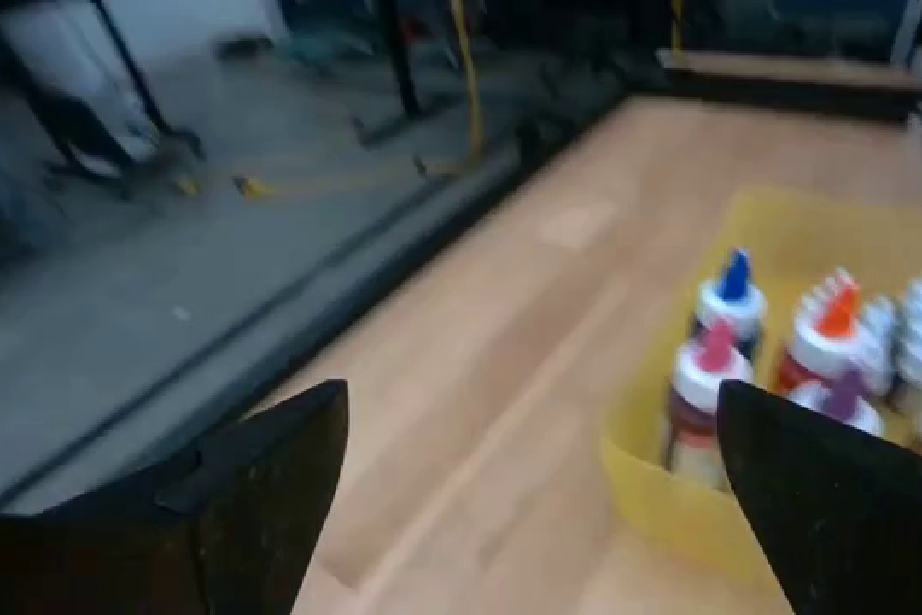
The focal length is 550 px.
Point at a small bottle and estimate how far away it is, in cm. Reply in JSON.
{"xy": [731, 299], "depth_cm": 25.5}
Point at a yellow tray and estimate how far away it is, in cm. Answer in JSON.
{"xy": [805, 233], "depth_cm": 39.4}
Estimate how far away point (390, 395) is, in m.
0.373
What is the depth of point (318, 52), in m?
3.849
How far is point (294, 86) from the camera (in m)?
3.717
